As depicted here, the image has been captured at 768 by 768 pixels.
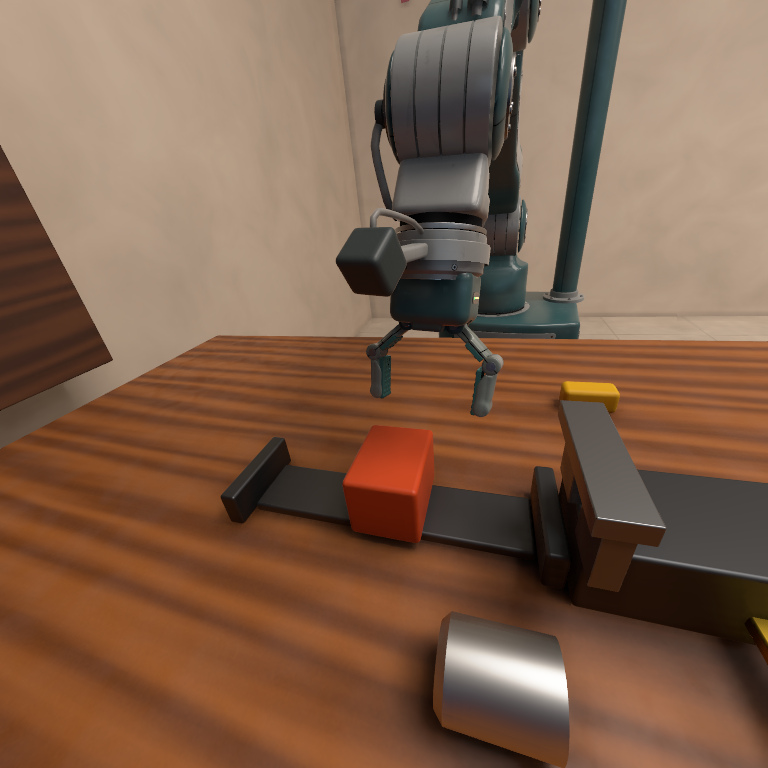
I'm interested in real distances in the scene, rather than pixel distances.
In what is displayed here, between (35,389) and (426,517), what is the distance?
0.938 metres

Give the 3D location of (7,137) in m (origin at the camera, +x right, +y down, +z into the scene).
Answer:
(-0.968, -0.634, 0.864)

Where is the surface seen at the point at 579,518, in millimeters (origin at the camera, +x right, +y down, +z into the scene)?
(117, 80, 201)

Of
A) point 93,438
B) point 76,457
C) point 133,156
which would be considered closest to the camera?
point 76,457

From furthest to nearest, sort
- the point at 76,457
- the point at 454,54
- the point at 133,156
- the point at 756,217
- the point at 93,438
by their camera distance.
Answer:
1. the point at 756,217
2. the point at 133,156
3. the point at 93,438
4. the point at 76,457
5. the point at 454,54

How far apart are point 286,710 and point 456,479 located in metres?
0.215

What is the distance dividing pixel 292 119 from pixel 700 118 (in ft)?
8.817

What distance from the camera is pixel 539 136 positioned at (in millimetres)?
2520

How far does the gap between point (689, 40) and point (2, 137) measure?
3.489 metres

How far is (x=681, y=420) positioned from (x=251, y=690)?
1.578ft

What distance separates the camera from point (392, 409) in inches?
18.31

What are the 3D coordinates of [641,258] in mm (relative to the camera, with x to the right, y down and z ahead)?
(2073, -1010, 2706)

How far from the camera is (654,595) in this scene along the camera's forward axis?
201 mm

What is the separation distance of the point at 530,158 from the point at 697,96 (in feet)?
3.329

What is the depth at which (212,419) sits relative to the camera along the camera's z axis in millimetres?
488

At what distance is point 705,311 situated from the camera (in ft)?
9.048

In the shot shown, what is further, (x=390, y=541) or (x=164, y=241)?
(x=164, y=241)

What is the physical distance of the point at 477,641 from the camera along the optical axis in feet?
0.568

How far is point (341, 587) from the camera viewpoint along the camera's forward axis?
254 millimetres

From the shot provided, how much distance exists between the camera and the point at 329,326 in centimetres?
266.5

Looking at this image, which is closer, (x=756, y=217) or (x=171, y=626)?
(x=171, y=626)

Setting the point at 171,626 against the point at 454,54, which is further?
the point at 171,626

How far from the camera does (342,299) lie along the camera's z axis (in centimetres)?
287.4
